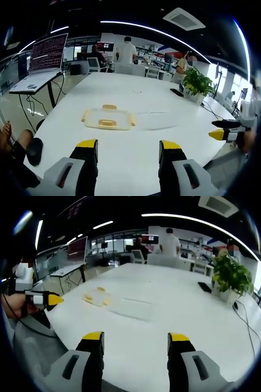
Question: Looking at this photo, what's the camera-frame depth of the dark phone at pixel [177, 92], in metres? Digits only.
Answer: 0.781

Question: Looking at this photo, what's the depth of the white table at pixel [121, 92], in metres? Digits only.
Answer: 0.589

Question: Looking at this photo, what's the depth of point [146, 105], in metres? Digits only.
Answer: 0.479

